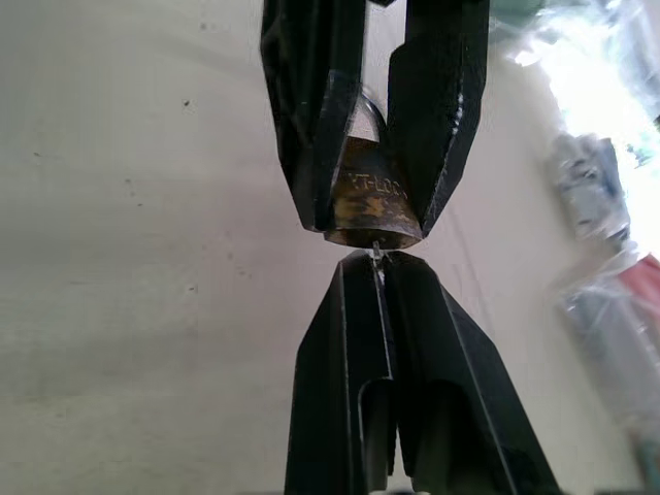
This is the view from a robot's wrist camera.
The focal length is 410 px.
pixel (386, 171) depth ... 9 centimeters
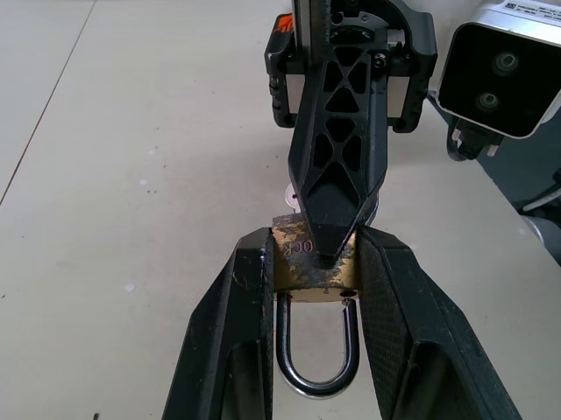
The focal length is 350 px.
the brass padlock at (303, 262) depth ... 9 centimeters
